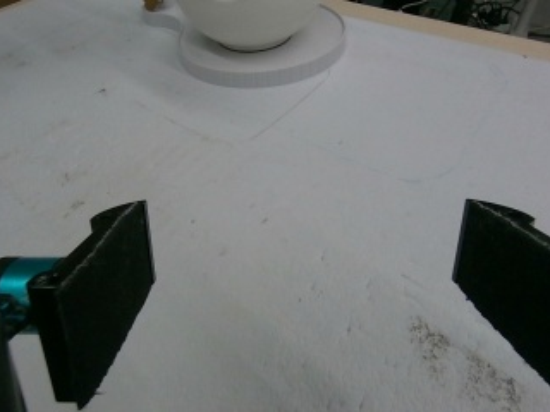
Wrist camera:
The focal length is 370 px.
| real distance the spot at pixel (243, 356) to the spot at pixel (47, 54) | 401 mm |
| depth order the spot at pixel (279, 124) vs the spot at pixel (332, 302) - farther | the spot at pixel (279, 124) |
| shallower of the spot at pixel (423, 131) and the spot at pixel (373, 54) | the spot at pixel (423, 131) |
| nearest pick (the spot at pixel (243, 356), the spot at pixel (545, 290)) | the spot at pixel (545, 290) |
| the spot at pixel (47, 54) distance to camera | 398 mm |
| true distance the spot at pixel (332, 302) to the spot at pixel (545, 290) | 123 mm |
